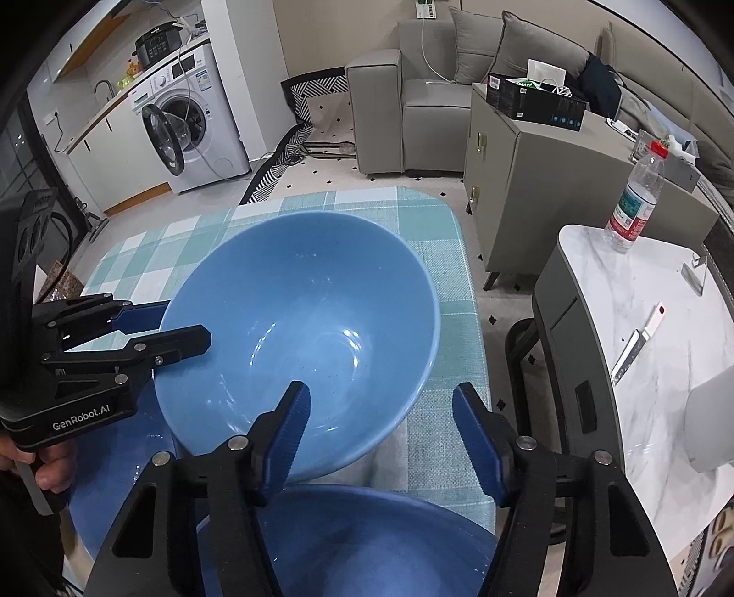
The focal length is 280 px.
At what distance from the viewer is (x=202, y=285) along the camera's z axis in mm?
165

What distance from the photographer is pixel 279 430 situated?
0.08 m

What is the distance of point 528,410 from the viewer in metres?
0.57

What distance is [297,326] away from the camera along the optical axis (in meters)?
0.20

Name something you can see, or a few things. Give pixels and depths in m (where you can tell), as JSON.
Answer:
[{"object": "white marble side table", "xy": [642, 322]}, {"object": "knife", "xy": [637, 344]}, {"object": "washing machine", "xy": [192, 128], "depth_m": 0.962}, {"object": "water bottle", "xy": [635, 202]}]

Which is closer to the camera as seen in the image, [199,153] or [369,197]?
[369,197]

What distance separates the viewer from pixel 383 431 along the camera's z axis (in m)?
0.10

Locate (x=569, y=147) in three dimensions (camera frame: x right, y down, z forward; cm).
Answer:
(33.2, -29.7, 33.7)

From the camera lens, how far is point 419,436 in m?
0.18

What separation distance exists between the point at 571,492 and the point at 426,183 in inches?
47.27

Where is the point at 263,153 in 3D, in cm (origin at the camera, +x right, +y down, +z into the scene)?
(-62.0, -87.6, 122.3)

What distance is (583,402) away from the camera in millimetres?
320

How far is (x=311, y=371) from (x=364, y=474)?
80 mm

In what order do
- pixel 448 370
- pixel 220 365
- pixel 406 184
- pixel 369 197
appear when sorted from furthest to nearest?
pixel 406 184, pixel 369 197, pixel 448 370, pixel 220 365

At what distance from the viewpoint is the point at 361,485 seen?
16.7 cm

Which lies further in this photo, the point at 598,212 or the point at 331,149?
the point at 331,149

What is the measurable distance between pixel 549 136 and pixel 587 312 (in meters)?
0.30

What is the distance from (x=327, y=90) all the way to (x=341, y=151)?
533 millimetres
